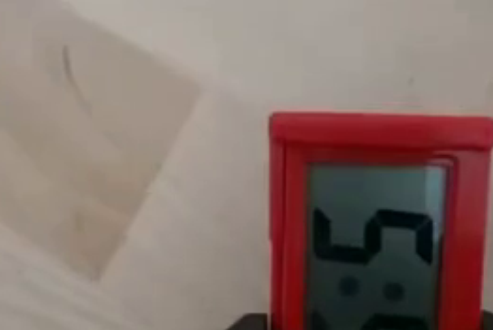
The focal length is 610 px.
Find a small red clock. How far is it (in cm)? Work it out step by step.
Location: (381, 306)
Edges: (271, 304), (480, 311)
Apparent size = √((480 − 271)² + (311 − 304)²) = 209 px
True size ≈ 3.3 cm
Depth = focal length × true size ÷ apparent size = 610 × 3.3 ÷ 209 = 9.6 cm
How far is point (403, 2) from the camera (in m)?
0.127
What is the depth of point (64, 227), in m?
0.130
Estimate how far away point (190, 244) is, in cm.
13.0
